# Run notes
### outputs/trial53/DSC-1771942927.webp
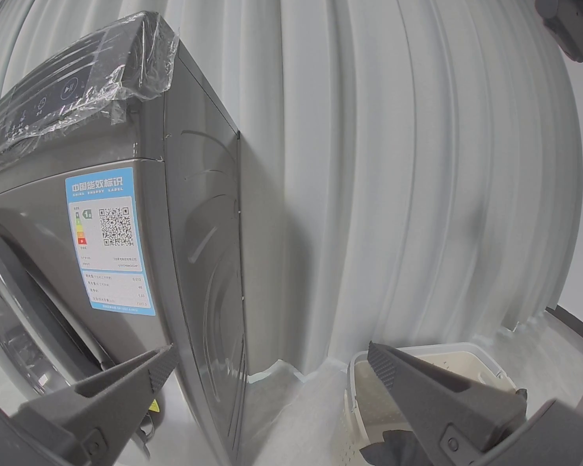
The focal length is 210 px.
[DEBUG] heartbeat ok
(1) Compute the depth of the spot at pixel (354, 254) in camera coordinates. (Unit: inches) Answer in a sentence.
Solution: That's 25.8 in.
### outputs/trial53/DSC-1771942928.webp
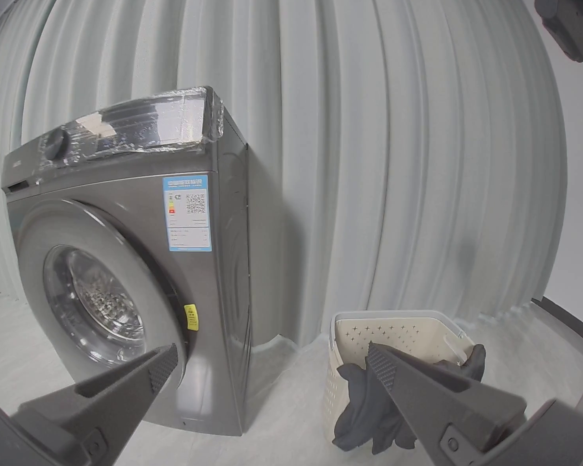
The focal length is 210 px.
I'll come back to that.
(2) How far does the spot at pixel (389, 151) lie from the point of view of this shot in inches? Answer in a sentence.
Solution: The camera is 28.5 in from the spot at pixel (389, 151).
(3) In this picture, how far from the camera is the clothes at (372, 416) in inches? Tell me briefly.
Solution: Looks like 11.0 in.
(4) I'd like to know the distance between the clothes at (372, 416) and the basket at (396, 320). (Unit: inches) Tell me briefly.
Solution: About 13.3 in apart.
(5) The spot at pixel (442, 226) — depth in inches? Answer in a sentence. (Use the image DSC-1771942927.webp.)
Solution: It's 22.8 in away.
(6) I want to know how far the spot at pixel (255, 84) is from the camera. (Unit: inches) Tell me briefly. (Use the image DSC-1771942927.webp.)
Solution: Estimated at 17.7 in.
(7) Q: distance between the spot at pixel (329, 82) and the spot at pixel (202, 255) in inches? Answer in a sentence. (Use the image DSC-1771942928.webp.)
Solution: My estimate is 28.4 in.
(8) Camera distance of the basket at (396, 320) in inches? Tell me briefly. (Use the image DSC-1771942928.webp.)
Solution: Approximately 22.2 in.
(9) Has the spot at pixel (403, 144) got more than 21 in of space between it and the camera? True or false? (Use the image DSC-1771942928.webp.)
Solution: True
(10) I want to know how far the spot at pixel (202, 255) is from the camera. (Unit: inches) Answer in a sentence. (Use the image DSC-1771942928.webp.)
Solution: I'd estimate 11.1 in.
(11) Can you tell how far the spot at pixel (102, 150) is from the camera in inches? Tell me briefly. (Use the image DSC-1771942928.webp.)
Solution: Estimated at 8.7 in.
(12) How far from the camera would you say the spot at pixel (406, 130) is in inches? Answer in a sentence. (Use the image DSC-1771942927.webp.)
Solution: The camera is 19.6 in from the spot at pixel (406, 130).
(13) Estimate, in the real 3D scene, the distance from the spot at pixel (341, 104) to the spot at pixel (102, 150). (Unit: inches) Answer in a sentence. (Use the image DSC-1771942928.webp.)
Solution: My estimate is 29.9 in.
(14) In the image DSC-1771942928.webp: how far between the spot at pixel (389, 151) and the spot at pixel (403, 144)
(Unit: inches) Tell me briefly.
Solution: 2.4 in
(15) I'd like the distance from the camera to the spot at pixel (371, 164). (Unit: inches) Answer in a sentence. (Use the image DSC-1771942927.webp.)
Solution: I'd say 22.8 in.
